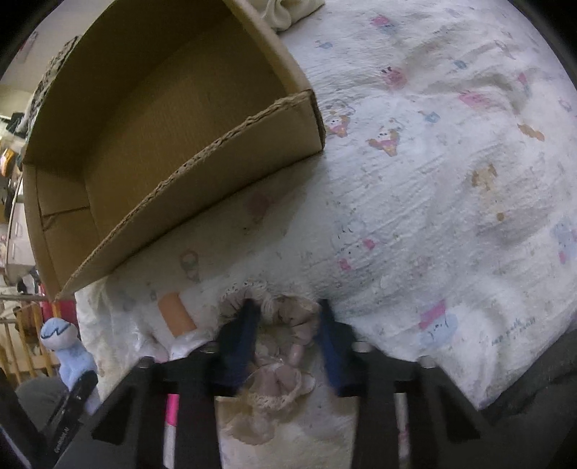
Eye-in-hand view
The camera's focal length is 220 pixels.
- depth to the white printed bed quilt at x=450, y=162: 8.8 cm
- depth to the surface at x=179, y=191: 7.4 cm
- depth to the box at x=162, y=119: 15.4 cm
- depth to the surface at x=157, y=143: 16.0 cm
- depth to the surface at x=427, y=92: 10.7 cm
